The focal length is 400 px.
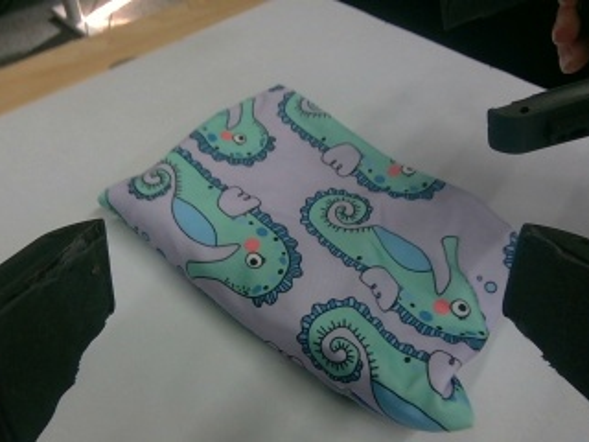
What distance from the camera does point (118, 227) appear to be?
24.2 cm

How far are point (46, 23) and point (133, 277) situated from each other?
1.884 metres

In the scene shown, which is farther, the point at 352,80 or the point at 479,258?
the point at 352,80

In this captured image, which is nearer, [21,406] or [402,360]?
[21,406]

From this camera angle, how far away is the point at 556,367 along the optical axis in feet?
0.265

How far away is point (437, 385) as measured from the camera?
17.0 cm

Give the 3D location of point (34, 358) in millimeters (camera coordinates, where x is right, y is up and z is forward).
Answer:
(-42, -22, 61)

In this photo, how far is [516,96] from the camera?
0.398 meters

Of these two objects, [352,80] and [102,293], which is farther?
[352,80]

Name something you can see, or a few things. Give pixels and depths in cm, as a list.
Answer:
- cloth [313,249]: 21.4 cm

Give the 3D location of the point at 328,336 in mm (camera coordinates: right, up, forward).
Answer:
(15, -52, 182)

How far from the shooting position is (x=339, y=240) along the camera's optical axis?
0.732 ft

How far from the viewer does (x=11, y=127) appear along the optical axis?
28.5 centimetres

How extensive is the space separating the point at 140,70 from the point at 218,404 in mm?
293

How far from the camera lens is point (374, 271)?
0.210 m

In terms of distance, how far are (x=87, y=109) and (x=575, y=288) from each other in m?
0.334

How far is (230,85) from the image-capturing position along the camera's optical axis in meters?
0.353

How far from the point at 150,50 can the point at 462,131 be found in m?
0.318
